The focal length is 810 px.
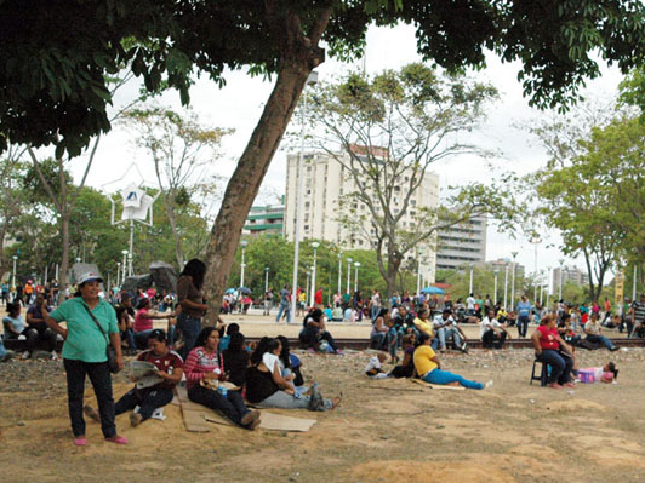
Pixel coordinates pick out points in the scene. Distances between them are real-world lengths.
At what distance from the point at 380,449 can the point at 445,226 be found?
27936mm

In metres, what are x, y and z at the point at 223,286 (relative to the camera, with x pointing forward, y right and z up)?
(10.69, -1.31, -0.59)

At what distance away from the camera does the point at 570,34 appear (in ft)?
33.8

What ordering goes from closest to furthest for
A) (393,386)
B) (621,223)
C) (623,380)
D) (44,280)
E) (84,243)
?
(393,386)
(623,380)
(621,223)
(84,243)
(44,280)

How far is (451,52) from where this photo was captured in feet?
40.9

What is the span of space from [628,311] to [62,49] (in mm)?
34786

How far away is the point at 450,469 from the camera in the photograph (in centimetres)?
684

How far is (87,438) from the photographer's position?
7.66 metres

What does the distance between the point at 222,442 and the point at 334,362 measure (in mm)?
9008

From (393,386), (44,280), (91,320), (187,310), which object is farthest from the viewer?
(44,280)

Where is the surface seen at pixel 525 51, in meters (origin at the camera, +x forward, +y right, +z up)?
(11.75, 2.98, 2.79)

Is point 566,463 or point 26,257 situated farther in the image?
point 26,257

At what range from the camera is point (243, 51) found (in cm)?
1206

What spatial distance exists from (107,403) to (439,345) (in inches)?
537

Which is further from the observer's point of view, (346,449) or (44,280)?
(44,280)

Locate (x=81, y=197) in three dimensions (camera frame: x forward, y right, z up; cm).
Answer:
(6061, -1793, 325)

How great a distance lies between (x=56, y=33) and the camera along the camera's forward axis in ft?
26.7

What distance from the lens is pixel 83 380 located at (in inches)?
297

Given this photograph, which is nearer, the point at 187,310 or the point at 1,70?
the point at 1,70

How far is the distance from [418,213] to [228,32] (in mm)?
27669

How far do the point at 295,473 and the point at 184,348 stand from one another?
12.4 feet

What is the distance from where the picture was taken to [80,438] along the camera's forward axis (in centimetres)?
749

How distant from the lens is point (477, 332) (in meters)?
31.6
